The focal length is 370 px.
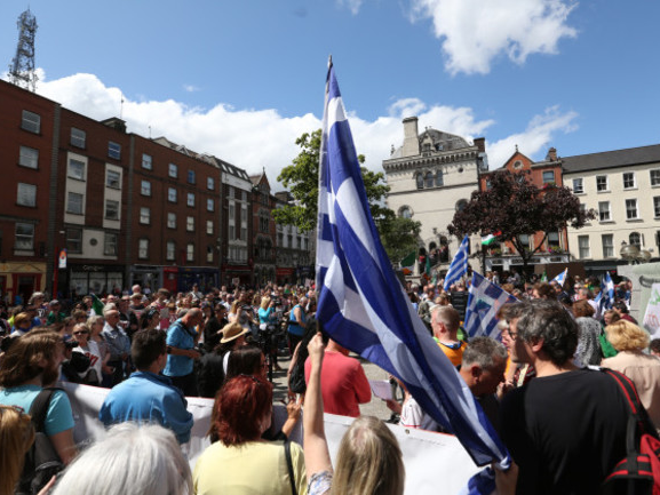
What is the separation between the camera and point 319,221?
2313 millimetres

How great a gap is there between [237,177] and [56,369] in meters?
45.5

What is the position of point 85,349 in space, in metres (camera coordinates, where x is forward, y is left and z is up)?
(5.26, 3.41, -1.42)

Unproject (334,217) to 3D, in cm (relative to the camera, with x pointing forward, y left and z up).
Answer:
(220, -3, 18)

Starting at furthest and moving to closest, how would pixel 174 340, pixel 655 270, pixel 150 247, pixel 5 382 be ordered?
pixel 150 247 → pixel 655 270 → pixel 174 340 → pixel 5 382

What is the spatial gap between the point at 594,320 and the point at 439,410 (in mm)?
5157

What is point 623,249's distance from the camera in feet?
71.0

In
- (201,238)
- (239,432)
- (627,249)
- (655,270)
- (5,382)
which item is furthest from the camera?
(201,238)

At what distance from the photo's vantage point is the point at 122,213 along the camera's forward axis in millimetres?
31248

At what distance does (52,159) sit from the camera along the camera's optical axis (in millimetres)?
26377

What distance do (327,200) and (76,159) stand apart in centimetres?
3246

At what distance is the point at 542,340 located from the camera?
6.30 feet

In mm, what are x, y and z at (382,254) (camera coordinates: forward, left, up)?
(2077, -297, -39)

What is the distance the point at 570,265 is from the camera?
29575mm

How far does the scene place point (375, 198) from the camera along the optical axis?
24107mm

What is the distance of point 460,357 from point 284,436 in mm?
2402

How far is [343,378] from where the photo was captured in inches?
122

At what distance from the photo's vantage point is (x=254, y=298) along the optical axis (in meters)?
14.5

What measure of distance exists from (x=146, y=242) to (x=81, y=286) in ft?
21.8

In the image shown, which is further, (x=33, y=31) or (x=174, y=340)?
(x=33, y=31)

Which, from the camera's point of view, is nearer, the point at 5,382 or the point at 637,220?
the point at 5,382

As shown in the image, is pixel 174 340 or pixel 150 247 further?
pixel 150 247

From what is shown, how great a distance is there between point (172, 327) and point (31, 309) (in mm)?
3768
